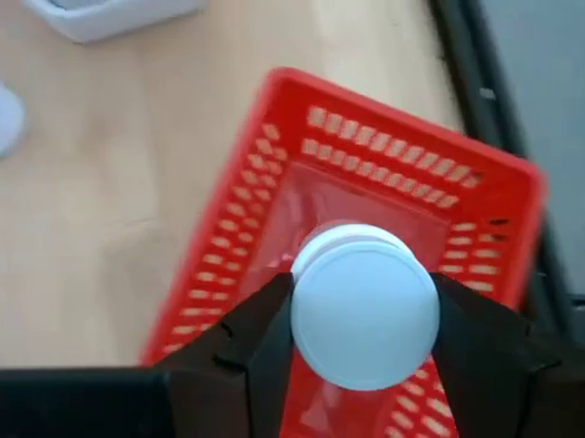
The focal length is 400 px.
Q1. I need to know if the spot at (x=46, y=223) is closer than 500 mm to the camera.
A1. yep

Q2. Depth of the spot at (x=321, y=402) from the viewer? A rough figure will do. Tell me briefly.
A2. Somewhere near 177 mm.

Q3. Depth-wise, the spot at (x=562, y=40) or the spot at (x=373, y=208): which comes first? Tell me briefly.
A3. Closer: the spot at (x=373, y=208)

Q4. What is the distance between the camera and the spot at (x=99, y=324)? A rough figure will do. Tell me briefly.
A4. I'd estimate 184 mm.

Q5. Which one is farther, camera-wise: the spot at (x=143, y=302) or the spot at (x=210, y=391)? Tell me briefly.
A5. The spot at (x=143, y=302).

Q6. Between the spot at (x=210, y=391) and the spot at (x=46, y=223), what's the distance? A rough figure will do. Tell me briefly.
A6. The distance is about 179 mm.

